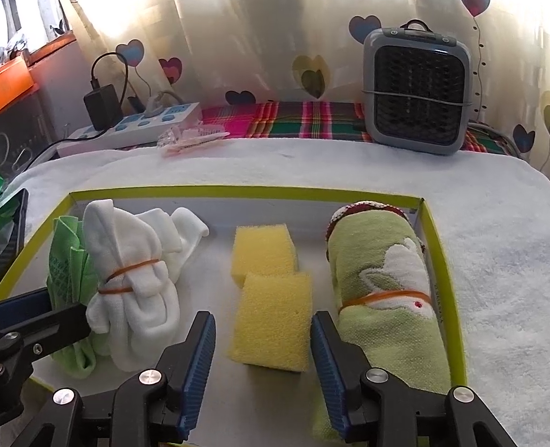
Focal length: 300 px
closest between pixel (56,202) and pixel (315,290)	Pixel (315,290).
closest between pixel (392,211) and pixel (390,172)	Pixel (392,211).
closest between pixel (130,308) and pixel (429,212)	Pixel (130,308).
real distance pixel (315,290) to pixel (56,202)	12 inches.
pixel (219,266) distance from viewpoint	7 inches.
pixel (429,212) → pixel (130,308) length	7 inches.
